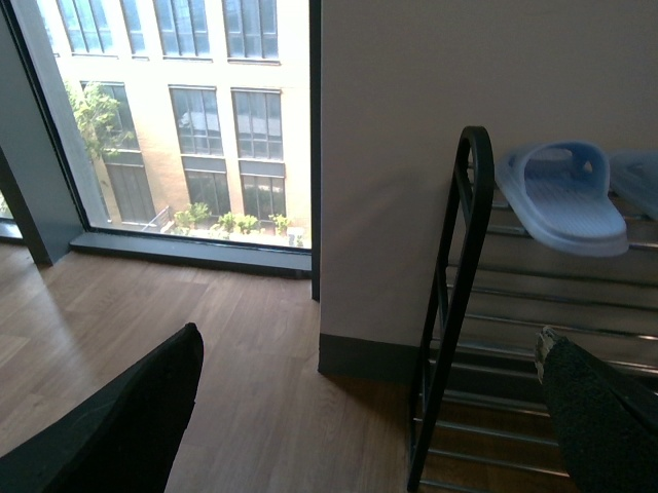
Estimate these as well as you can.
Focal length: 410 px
[request] 7.3 inches forward along the gripper axis — would that still leave it short of the pale blue slide at x=553, y=184?
[reply] yes
[request] What left-right shift would put the TCP in line with the pale blue slide at x=553, y=184 in inches?
[reply] right 8.9
